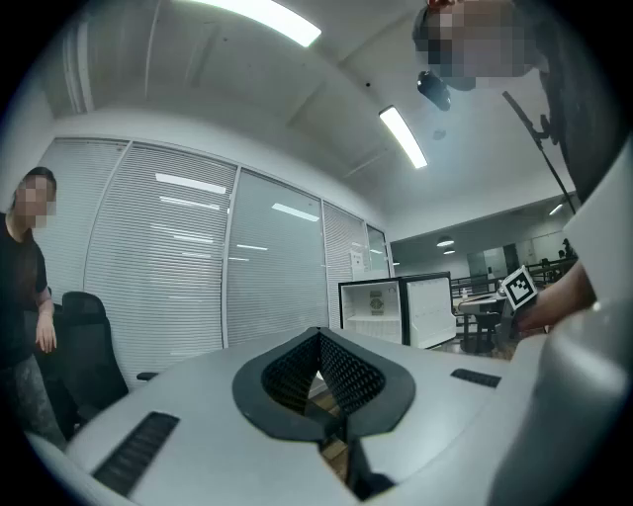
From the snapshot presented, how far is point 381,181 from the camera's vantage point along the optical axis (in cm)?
305.1

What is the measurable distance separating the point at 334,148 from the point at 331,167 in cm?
43.3

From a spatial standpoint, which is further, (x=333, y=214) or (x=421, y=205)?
(x=421, y=205)

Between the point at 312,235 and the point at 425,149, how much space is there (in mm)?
2620

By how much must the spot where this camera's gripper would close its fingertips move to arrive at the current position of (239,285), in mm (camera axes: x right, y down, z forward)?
(-638, 188, 1002)

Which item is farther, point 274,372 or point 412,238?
point 412,238

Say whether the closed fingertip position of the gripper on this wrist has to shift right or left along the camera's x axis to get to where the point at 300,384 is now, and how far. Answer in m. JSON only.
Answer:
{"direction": "left", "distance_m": 0.019}

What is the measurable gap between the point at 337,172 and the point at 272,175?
1.377 metres

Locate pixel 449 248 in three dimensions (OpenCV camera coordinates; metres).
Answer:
(3.194, -0.164, 2.948)

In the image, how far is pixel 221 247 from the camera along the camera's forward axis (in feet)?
3.454

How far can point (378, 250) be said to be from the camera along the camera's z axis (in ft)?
9.631

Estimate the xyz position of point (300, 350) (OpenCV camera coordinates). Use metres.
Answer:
(-0.011, 0.058, 0.082)

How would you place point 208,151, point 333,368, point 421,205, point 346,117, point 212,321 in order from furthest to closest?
point 421,205 > point 346,117 > point 208,151 > point 212,321 > point 333,368

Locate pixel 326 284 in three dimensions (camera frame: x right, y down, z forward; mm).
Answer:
(103, 341, 1734)

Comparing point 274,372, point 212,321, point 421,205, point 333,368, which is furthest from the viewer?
point 421,205

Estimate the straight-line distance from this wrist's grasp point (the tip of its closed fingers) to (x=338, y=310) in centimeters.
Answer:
178.2

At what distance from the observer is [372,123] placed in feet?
5.916

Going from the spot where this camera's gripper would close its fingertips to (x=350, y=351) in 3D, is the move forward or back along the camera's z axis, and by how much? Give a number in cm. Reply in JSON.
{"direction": "back", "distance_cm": 3.7}

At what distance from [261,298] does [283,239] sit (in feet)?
2.000

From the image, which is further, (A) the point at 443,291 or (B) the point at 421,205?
(B) the point at 421,205

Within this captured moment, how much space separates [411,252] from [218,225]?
4131 mm

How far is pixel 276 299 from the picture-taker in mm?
1297

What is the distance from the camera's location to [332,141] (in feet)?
7.270

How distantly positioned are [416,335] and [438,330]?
0.201m

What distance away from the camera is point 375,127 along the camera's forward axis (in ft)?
6.173

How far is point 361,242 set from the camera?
242.6 cm

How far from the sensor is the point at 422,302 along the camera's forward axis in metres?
0.740
